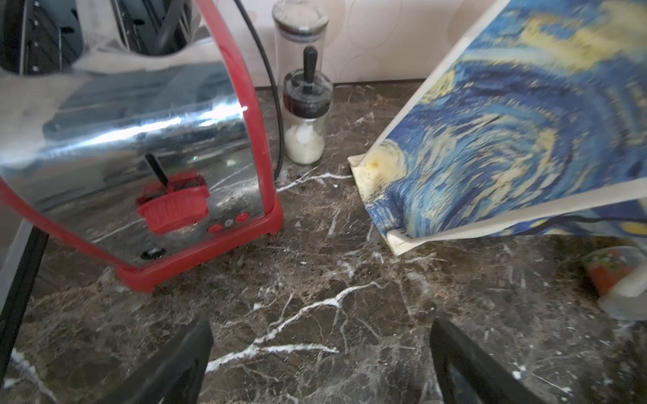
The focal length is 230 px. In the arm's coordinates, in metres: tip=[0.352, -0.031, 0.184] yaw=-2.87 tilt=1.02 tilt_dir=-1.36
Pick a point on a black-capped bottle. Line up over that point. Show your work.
Black-capped bottle: at (306, 115)
Where the gripper would land: (305, 341)
Gap right in the image ≈ -0.010 m
Gap up in the image ≈ 0.225 m
Image right, in the arm's axes = (cos(yaw), sin(yaw)) = (cos(-2.87), sin(-2.87)) = (-0.963, -0.268)
Image up, in the arm's axes = (-sin(yaw), cos(yaw)) = (0.268, -0.963)
Move = gap right × image right + gap up × image up = -0.010 × (-0.963, -0.268) + 0.225 × (0.268, -0.963) = (0.070, -0.214) m
New position = tip + move = (0.352, -0.031) + (0.070, -0.214) = (0.422, -0.245) m
Distance to move = √(0.070² + (-0.214)²) = 0.225 m
Lined up before moving (within 0.02 m)? 0.225 ≥ 0.02, so no
